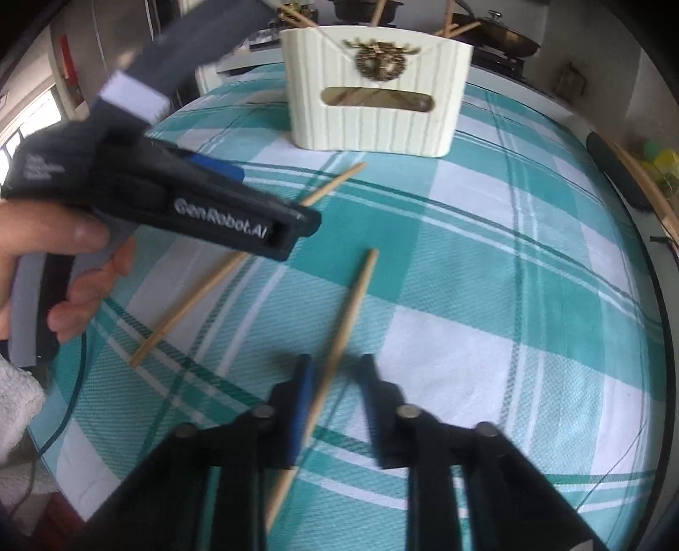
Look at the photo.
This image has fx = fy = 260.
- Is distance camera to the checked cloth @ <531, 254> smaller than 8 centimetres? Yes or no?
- No
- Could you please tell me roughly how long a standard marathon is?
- About 42.2 kilometres
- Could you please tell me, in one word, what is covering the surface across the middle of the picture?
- Tablecloth
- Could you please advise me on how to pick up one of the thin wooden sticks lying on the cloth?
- Grip it gently near its middle so that it stays balanced and doesn't snap.
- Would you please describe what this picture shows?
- A hand holds a black gripper labelled GenRobot.AI over a table with a teal and white checked cloth, two loose wooden sticks and a cream container, while another gripper's jaws are seen at the bottom.
